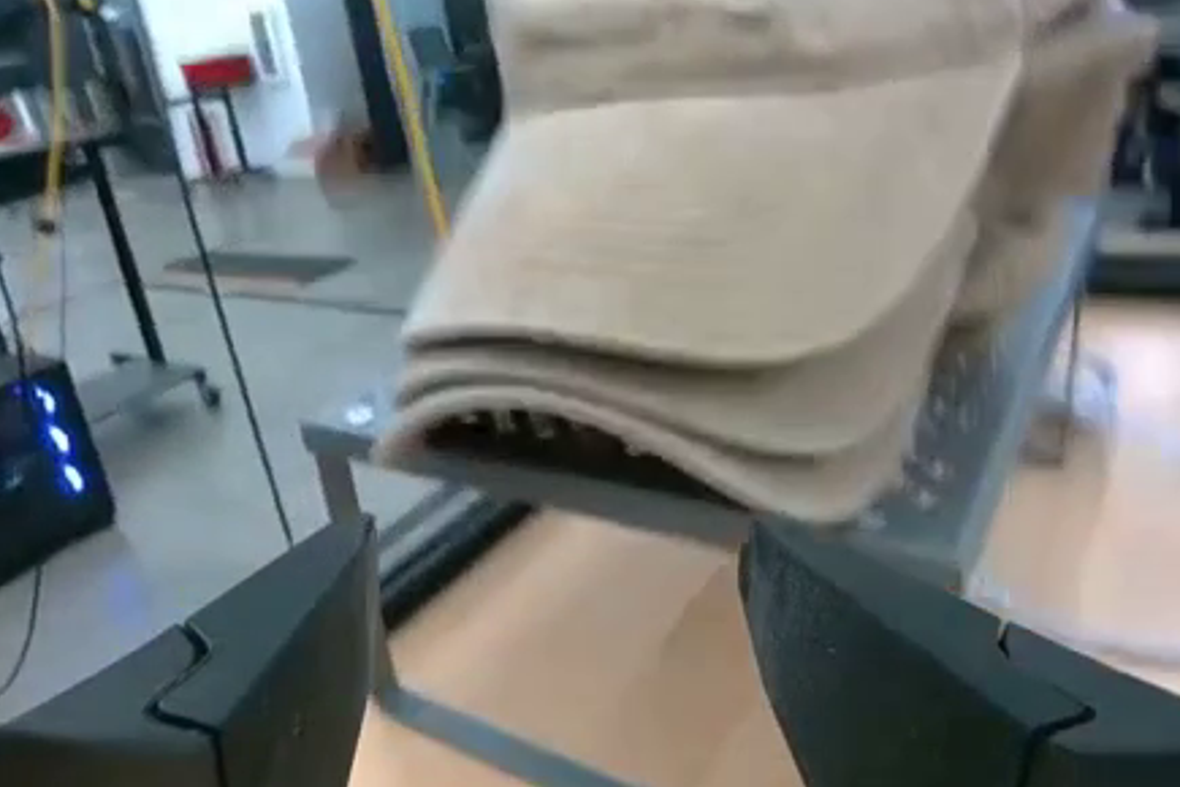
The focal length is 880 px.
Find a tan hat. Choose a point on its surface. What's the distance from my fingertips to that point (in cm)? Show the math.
Where the fingertips would meet: at (555, 543), depth ≈ 11.0 cm
Tan hat: at (712, 207), depth ≈ 19.2 cm
Forward = object depth − fingertip depth = 19.2 − 11.0 = 8.2 cm
Right of the fingertips ≈ 4.2 cm
Down from the fingertips ≈ -5.9 cm
Total distance = √(forward² + right² + down²) = √(8.2² + 4.2² + (-5.9)²) = 10.9 cm
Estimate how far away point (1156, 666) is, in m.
0.327
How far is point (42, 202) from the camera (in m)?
2.664
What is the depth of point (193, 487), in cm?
249.6
